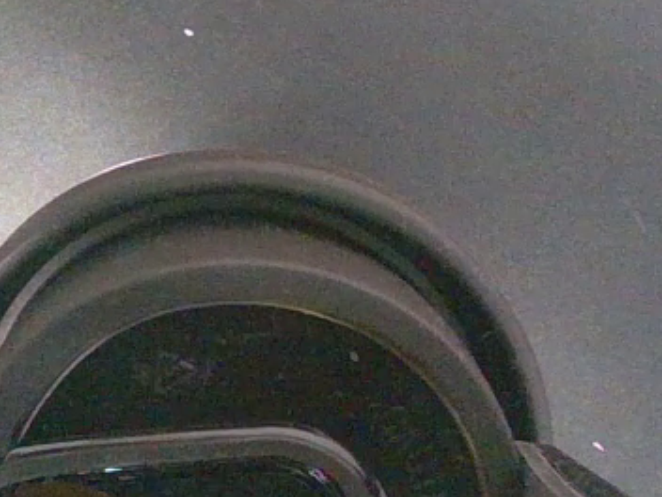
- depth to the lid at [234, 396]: 0.09 m
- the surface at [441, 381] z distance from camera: 0.09 m
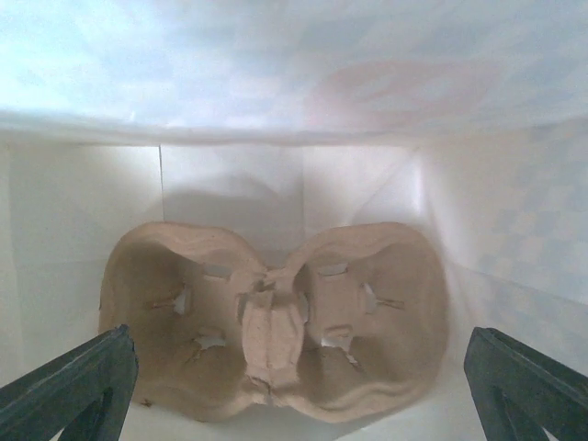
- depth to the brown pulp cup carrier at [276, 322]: 0.18 m
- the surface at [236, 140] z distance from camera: 0.24 m
